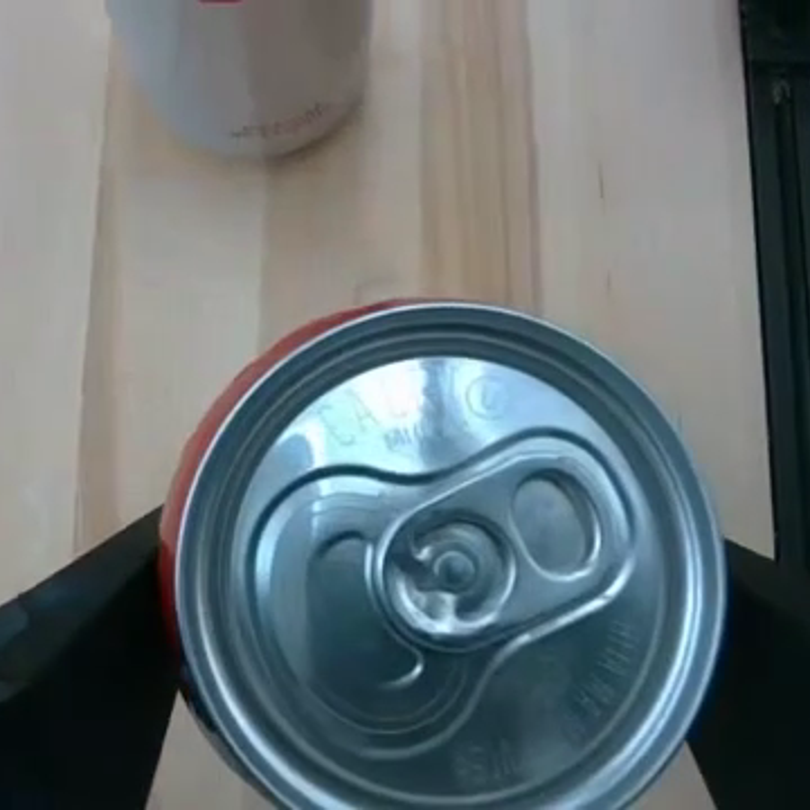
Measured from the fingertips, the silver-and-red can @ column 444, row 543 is 2.8 cm away.
